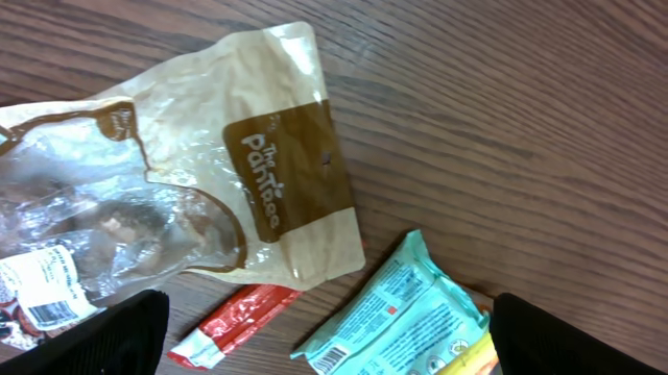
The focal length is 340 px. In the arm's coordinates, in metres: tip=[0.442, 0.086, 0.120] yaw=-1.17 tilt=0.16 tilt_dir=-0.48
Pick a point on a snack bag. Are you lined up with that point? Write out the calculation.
Snack bag: pixel (235, 130)
Where the gripper would land: (308, 185)
Offset right in the image ≈ -0.038 m
Offset up in the image ≈ 0.034 m
Image right, in the arm's axes = (cos(yaw), sin(yaw)) = (cos(-1.17), sin(-1.17)) = (0.390, -0.921)
Image up, in the arm's axes = (-sin(yaw), cos(yaw)) = (0.921, 0.390)
Move = offset right * image right + offset up * image up = -0.038 * (0.390, -0.921) + 0.034 * (0.921, 0.390) = (0.016, 0.048) m
Target = tip + move = (0.442, 0.086) + (0.016, 0.048) = (0.458, 0.134) m
Length of the move = sqrt(0.016^2 + 0.048^2) = 0.051 m
Lined up (within 0.02 m)? 0.051 >= 0.02, so no
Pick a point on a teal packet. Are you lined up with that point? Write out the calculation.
Teal packet: pixel (411, 322)
Where the gripper would land: (308, 185)
Offset right in the image ≈ 0.064 m
Offset up in the image ≈ -0.089 m
Image right, in the arm's axes = (cos(yaw), sin(yaw)) = (cos(-1.17), sin(-1.17)) = (0.390, -0.921)
Image up, in the arm's axes = (-sin(yaw), cos(yaw)) = (0.921, 0.390)
Move = offset right * image right + offset up * image up = 0.064 * (0.390, -0.921) + (-0.089) * (0.921, 0.390) = (-0.057, -0.094) m
Target = tip + move = (0.442, 0.086) + (-0.057, -0.094) = (0.385, -0.008) m
Length of the move = sqrt((-0.057)^2 + (-0.094)^2) = 0.110 m
Lined up (within 0.02 m)? 0.110 >= 0.02, so no
